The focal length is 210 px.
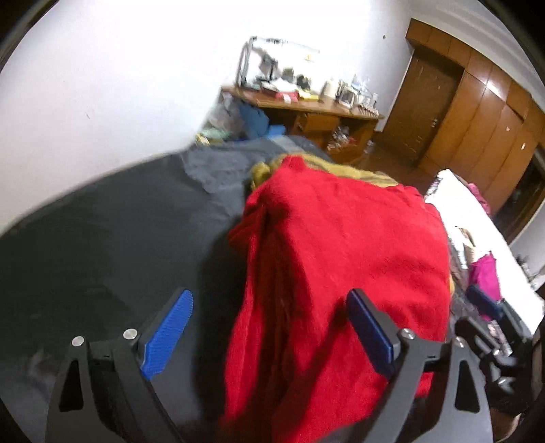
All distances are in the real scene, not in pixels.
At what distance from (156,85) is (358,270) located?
1556 millimetres

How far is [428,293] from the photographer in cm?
10.8

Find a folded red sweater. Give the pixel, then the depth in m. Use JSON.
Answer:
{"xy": [341, 259], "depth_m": 0.128}

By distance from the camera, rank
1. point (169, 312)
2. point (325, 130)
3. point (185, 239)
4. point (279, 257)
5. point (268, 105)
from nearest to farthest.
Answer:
point (169, 312) → point (279, 257) → point (185, 239) → point (268, 105) → point (325, 130)

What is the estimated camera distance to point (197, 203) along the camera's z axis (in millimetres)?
302

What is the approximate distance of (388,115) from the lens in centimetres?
284.9

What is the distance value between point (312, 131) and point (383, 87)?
2059 millimetres

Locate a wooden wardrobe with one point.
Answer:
[477,112]

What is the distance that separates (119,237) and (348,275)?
11.07 inches

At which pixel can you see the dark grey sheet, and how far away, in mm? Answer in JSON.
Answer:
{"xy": [102, 239], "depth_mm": 227}

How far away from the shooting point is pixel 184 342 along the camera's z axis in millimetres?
179

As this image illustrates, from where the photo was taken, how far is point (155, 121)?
3.891ft

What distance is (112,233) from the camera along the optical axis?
236mm

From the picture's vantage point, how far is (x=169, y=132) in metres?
1.323

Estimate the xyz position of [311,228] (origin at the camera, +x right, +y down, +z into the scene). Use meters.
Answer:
(0.028, -0.002, 0.140)

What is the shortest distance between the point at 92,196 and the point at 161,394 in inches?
12.84

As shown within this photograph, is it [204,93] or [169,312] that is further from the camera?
[204,93]

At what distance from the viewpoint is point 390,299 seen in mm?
110

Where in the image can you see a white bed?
[479,243]

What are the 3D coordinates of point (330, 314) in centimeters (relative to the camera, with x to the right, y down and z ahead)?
(3.4, 4.6, 10.8)

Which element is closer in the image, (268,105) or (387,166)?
(268,105)
